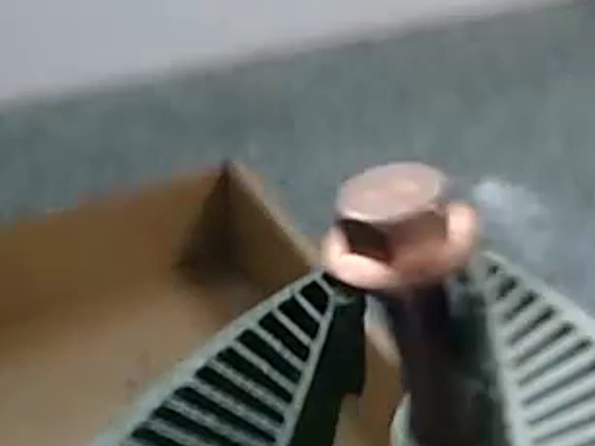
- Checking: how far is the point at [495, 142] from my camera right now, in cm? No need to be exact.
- 48 centimeters
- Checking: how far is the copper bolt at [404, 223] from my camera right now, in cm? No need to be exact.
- 11 centimeters
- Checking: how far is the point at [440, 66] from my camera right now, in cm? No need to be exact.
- 55 centimeters
